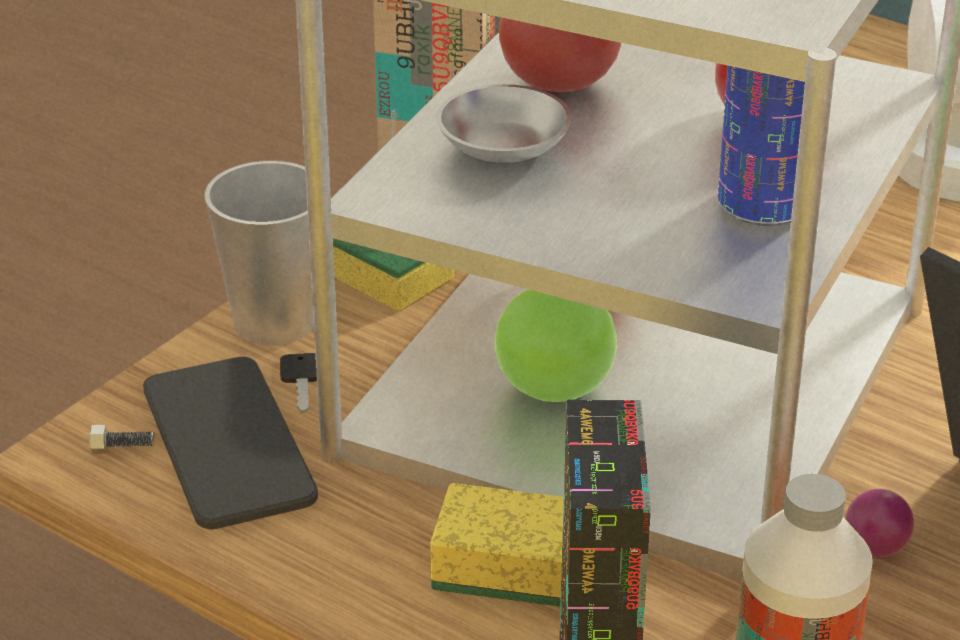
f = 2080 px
Report the point-to-point distance between the cup near (264, 249) and the bowl near (503, 122). In cm, please.
=> 18
how far away is the bottle near (805, 569) from the camera in this shot
In cm, please.
=> 104
Work out how far the cup near (264, 249) is from the camera's viewpoint. In cm, please.
=> 133
